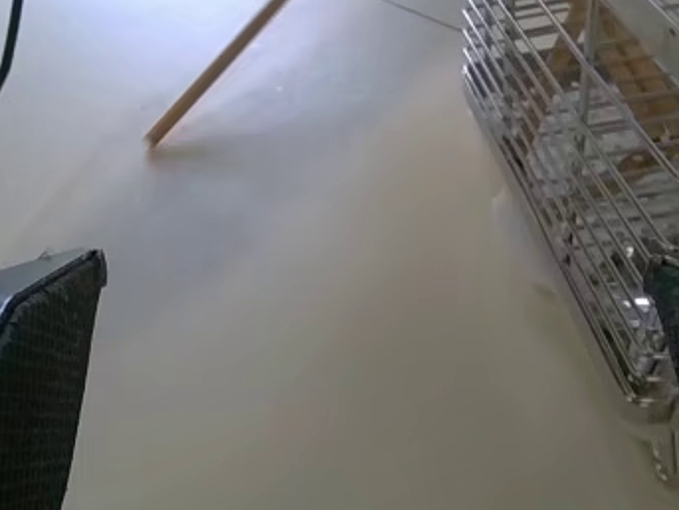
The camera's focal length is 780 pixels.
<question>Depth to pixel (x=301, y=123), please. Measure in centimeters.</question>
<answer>Looks like 41.3 cm.</answer>
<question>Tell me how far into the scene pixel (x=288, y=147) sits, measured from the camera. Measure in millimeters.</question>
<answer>397 mm from the camera.</answer>
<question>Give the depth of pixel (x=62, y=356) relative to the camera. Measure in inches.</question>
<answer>Roughly 3.3 in.</answer>
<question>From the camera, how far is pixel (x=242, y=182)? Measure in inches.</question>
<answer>15.0 in, roughly.</answer>
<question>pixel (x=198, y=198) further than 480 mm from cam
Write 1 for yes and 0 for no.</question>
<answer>0</answer>
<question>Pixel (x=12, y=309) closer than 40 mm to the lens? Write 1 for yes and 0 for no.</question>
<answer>0</answer>
